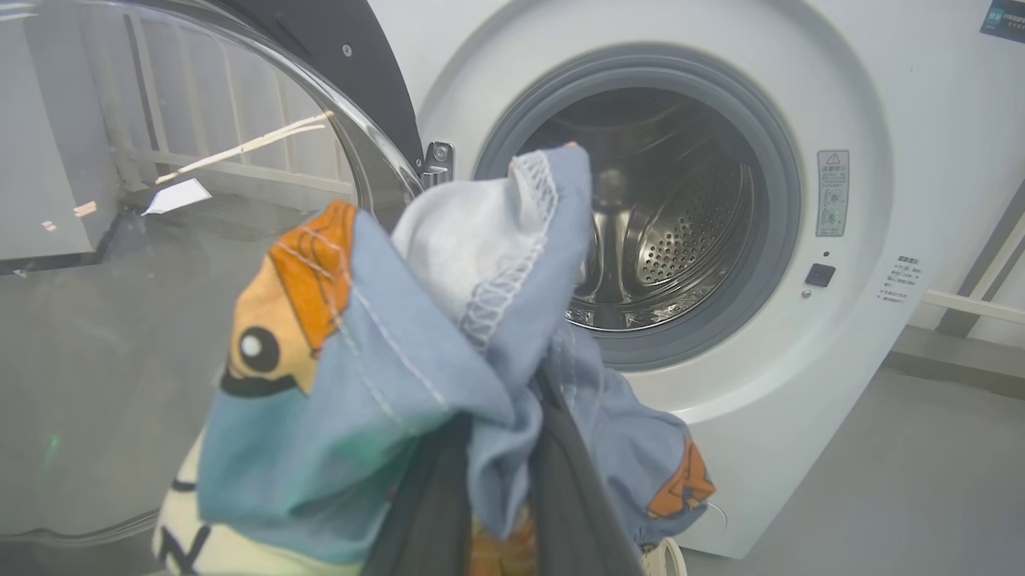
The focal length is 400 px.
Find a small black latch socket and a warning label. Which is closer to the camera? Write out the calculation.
Small black latch socket: at (820, 274), depth ≈ 37.0 cm
Warning label: at (834, 158), depth ≈ 32.9 cm
Depths: 32.9 < 37.0
Closer to the camera: warning label
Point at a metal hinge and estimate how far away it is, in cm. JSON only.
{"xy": [436, 157], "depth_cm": 37.6}
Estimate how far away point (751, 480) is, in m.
0.466
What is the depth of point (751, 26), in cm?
30.0
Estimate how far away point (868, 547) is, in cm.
59.4
